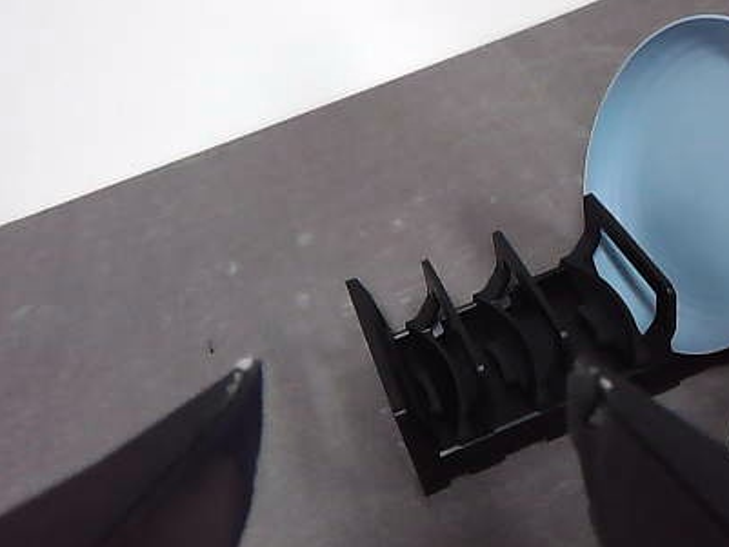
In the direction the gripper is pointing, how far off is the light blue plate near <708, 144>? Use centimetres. 39.0 centimetres.
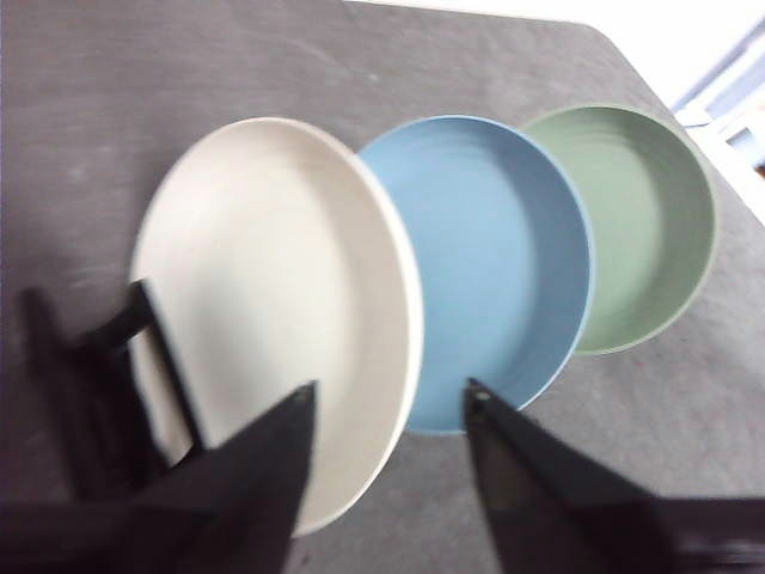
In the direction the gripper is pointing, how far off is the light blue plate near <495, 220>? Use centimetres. 24.1 centimetres.
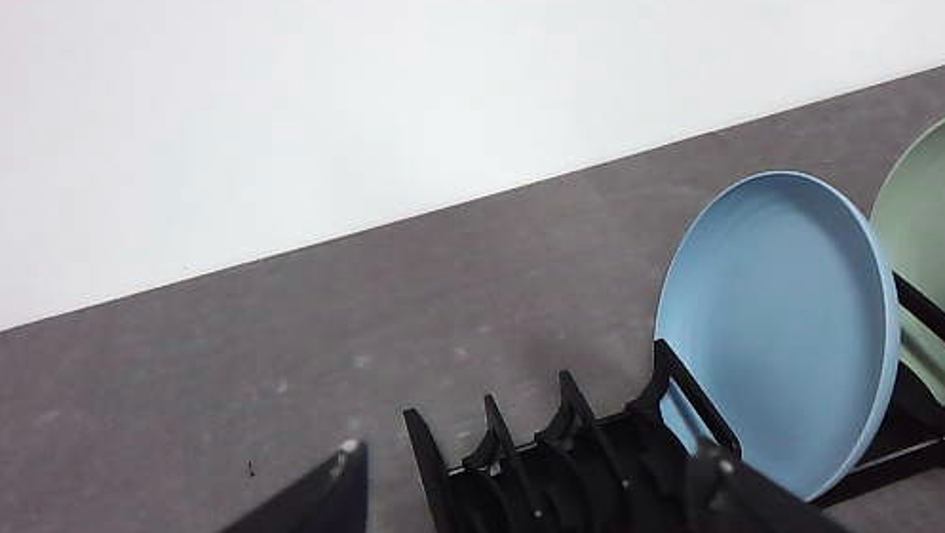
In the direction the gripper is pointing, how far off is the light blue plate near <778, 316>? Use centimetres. 39.0 centimetres.
